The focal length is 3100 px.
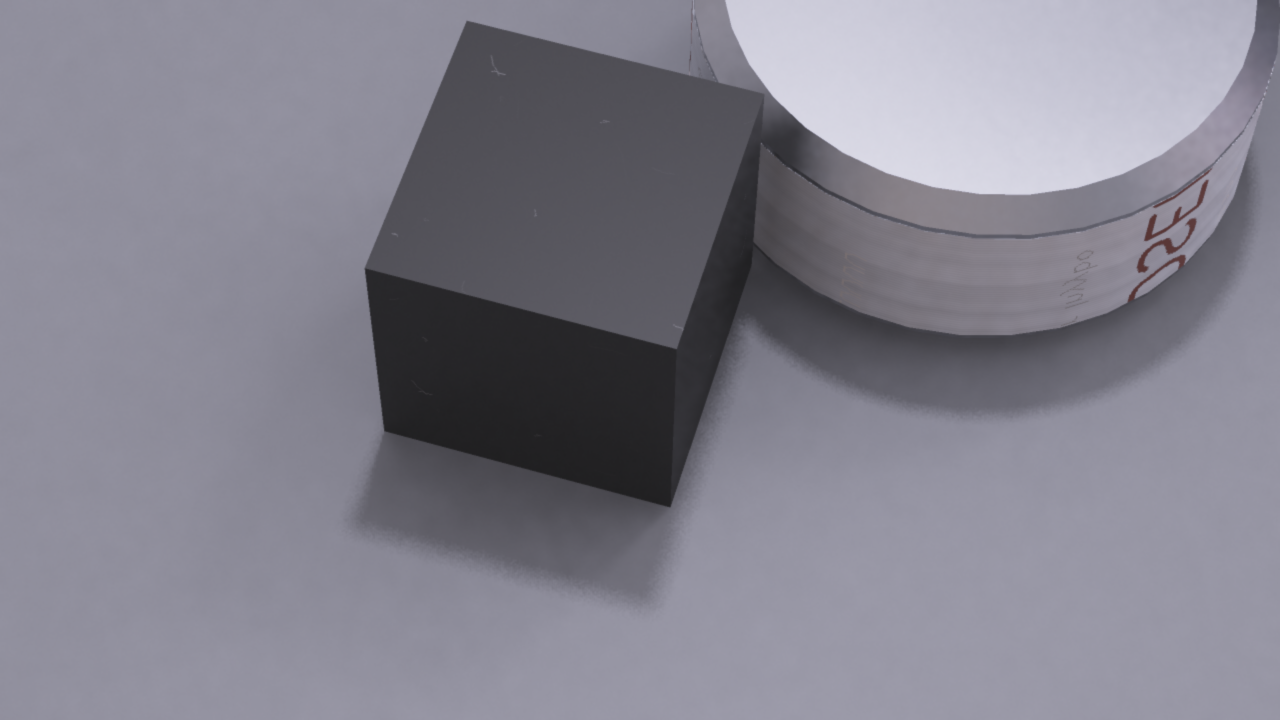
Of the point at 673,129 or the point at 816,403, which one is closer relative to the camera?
the point at 673,129

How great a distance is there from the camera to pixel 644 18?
48.5 centimetres

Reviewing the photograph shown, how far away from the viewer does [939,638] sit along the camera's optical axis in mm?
429

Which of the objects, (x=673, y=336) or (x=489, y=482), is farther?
(x=489, y=482)

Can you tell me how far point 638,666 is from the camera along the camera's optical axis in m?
0.427

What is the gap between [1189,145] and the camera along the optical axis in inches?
17.00

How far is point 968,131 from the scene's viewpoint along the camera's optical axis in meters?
0.431

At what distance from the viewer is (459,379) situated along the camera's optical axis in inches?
16.80

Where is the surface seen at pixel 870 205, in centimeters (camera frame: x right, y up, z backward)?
(3.2, 2.1, -42.9)

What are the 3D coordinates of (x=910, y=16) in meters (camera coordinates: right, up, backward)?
(0.039, 0.049, -0.442)

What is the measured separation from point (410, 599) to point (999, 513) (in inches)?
3.31

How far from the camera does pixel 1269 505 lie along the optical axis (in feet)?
1.447

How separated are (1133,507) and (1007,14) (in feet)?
0.238

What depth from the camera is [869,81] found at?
43.6cm

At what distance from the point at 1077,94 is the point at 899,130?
0.085 ft

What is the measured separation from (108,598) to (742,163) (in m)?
0.107

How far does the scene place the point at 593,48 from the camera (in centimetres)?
48.2

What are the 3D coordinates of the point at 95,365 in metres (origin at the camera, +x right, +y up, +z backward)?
(-0.079, -0.001, -0.451)

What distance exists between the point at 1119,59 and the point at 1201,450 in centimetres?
5.7

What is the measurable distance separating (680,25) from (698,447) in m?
0.076
